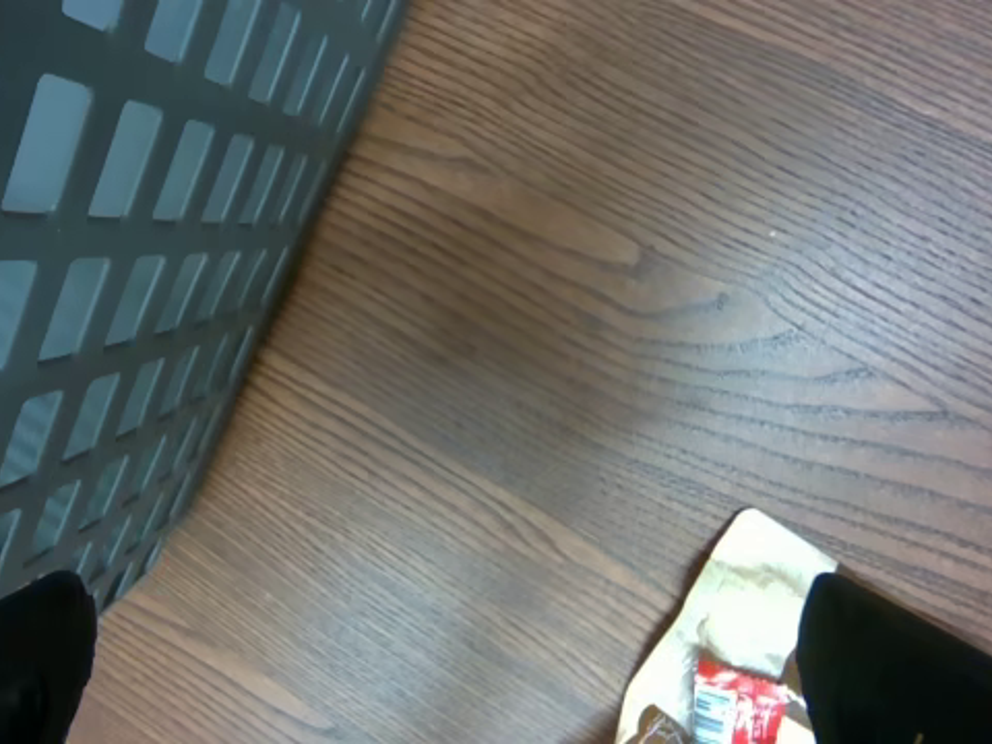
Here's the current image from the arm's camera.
- How far is it, along the gripper's heading, from the fingertips to the red stick packet near (738, 699)?
(1) 7.5 cm
(2) 13.1 cm
- 2
- Compute the up-down displacement of the red stick packet near (738, 699) from the gripper's pointing axis in the gripper's own frame.
(1) up by 18.6 cm
(2) down by 18.6 cm
- 2
- Which way is the red stick packet near (738, 699) from the fingertips, left or right, and how far?
(1) right by 13.4 cm
(2) left by 13.4 cm
- 1
